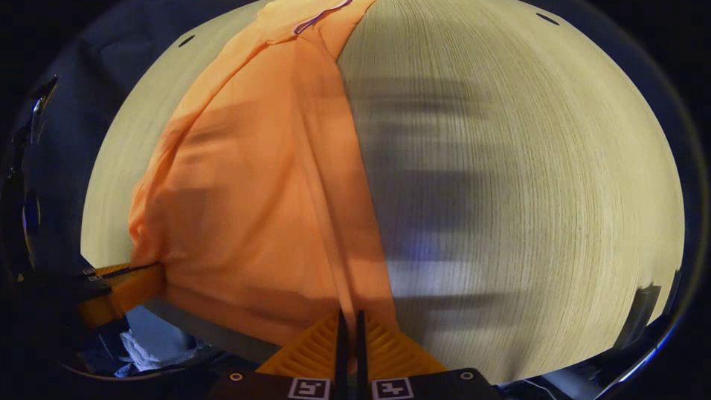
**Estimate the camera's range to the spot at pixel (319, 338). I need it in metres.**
0.103 m

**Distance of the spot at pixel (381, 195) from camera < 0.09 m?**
No

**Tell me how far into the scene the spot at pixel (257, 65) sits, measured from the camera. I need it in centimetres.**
20.0 cm

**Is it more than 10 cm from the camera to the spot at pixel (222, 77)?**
Yes

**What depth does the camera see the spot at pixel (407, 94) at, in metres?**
0.168 m

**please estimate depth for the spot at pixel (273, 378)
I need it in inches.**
2.3 in

